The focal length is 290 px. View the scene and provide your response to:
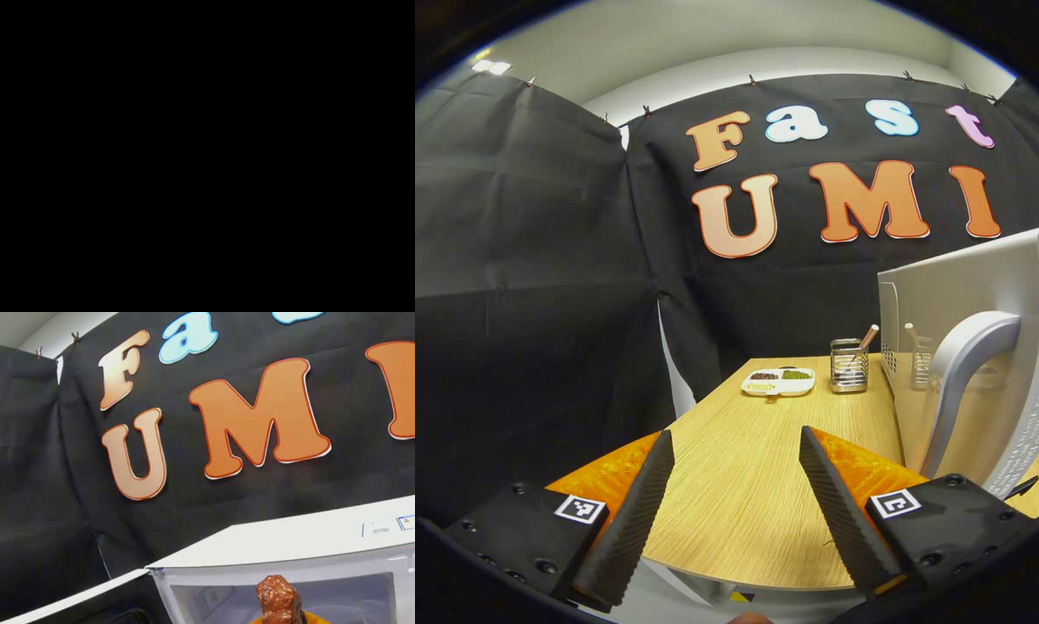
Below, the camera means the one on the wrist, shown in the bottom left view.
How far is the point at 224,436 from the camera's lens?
2.586 ft

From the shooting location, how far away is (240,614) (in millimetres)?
476

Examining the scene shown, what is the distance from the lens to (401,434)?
58.1cm

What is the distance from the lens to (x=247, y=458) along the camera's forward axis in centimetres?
76.5

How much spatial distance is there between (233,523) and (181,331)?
0.761 m

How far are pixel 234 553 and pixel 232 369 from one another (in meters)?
0.639

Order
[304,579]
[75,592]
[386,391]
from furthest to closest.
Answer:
[75,592], [386,391], [304,579]

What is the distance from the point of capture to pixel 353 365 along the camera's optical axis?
63.2 cm

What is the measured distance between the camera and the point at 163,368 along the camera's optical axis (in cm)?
91.6

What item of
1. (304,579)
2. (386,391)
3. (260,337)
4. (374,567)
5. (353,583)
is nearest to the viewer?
(374,567)

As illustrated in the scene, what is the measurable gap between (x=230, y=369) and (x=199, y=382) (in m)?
0.106

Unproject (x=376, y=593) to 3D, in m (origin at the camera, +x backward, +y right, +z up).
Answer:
(-0.394, 0.294, -0.261)

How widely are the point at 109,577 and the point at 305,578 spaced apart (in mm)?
1086

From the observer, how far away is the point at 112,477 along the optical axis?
1.057 m

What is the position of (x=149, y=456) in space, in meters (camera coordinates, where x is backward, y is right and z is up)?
(-0.923, -0.195, 0.044)

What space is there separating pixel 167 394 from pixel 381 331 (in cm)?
69.3

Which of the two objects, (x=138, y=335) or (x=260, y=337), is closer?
(x=260, y=337)

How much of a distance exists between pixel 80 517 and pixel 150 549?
369 millimetres

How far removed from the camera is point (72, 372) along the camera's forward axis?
120.8 centimetres

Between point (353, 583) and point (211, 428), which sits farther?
point (211, 428)

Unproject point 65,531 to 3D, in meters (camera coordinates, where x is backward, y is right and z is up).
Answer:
(-0.994, -0.586, -0.260)

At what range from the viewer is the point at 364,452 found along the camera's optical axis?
626 mm

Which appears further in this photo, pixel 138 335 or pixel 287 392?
pixel 138 335
